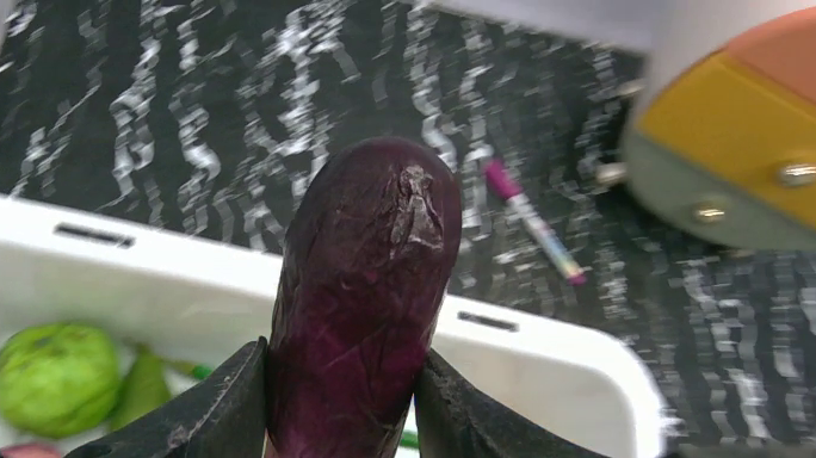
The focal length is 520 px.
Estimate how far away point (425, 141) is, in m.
0.492
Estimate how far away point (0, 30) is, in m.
0.432
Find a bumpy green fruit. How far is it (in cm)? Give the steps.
Position in the image: (56, 376)
Opposite edges: (57, 323), (57, 438)
Apparent size = 438 - 323 = 115 px
Actual size ≈ 6.8 cm
Depth = focal length · actual size / apparent size = 520 · 6.8 / 115 = 30.7 cm
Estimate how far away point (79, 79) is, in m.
0.434
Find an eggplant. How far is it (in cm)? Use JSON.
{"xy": [376, 227], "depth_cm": 10.8}
